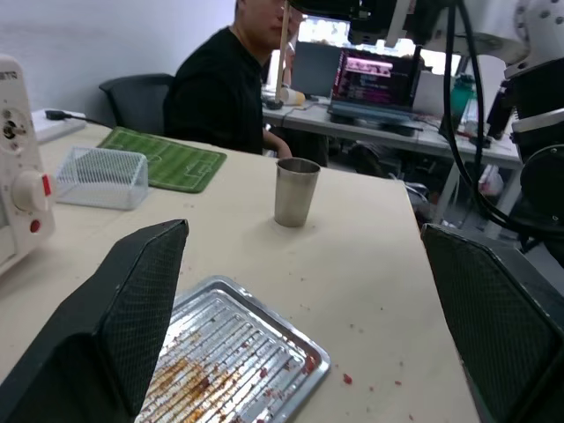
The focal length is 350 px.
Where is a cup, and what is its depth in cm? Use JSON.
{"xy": [296, 174], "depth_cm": 45.8}
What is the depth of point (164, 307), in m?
0.081
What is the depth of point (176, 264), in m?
0.093
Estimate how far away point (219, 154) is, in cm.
71.8
